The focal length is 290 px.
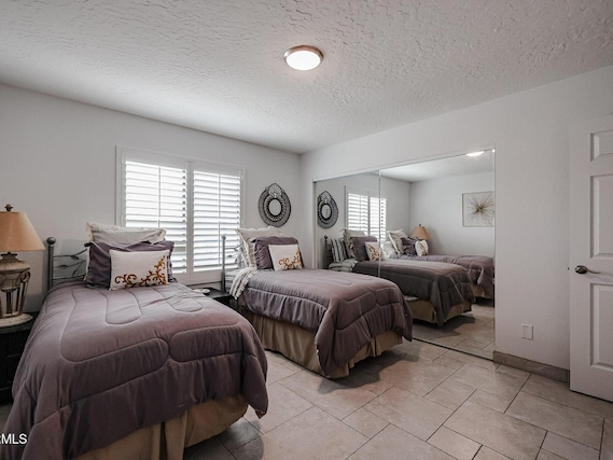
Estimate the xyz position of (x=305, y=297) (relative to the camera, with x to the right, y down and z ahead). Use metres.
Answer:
(-0.01, 0.60, 2.62)

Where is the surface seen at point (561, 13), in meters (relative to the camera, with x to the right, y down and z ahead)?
(1.48, -1.26, 1.78)

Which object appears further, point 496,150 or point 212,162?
point 212,162

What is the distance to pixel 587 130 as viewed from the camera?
233cm

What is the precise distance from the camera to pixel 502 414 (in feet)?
6.73

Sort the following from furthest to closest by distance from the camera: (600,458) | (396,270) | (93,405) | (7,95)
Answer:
1. (396,270)
2. (7,95)
3. (600,458)
4. (93,405)

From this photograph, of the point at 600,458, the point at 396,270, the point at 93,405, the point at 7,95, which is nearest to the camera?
the point at 93,405

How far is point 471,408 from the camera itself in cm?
211

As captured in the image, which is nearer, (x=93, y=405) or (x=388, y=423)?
(x=93, y=405)

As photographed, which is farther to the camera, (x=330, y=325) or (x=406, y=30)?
(x=330, y=325)

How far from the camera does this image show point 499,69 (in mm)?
2396

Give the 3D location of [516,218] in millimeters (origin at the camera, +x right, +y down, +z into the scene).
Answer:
(1925, -108, 2792)

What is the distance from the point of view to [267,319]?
310cm

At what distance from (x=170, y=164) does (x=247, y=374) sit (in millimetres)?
2721

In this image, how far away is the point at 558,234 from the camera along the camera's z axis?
8.48 ft

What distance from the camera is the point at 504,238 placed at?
2866mm

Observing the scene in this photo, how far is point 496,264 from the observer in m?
2.92

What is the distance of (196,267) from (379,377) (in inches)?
95.3

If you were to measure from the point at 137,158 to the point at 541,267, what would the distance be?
414cm

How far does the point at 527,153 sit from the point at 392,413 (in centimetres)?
248

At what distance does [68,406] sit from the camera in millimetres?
1176

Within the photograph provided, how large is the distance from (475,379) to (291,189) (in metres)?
3.42

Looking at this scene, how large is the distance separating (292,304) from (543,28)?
266 cm
